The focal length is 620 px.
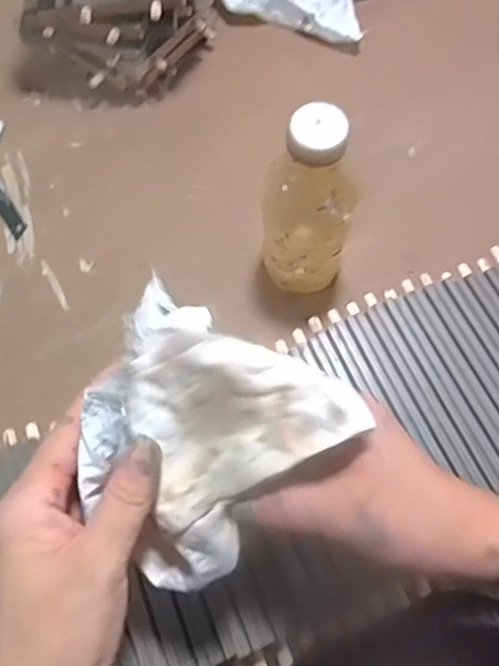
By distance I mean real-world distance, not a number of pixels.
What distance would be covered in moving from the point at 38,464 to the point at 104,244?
1.106ft

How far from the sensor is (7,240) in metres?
0.606

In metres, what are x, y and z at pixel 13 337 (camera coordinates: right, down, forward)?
(-0.214, 0.001, 0.573)

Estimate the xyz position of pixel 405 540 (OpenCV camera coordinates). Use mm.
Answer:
(68, 88, 285)

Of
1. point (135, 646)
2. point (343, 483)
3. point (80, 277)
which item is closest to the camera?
point (343, 483)

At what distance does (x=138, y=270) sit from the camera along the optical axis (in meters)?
0.583

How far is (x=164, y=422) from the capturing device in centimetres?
29.9

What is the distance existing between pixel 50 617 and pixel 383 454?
6.04 inches

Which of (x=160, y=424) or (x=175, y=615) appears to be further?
(x=175, y=615)

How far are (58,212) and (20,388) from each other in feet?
0.587

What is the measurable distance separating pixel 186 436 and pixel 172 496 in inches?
1.09

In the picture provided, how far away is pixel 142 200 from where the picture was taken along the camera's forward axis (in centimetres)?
61.1

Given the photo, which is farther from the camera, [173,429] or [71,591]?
[173,429]

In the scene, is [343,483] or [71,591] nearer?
[71,591]

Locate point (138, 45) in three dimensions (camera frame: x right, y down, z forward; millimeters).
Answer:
(-108, -278, 570)

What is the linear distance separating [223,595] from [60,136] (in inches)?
18.89

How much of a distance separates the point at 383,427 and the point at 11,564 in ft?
0.565

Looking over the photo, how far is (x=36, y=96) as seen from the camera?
0.663 m

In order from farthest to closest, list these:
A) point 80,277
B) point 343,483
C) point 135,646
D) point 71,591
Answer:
point 80,277
point 135,646
point 343,483
point 71,591

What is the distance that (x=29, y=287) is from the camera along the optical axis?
0.589 m

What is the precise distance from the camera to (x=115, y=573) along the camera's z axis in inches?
10.80

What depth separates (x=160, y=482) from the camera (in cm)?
30.3

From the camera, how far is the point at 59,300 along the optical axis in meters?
0.582
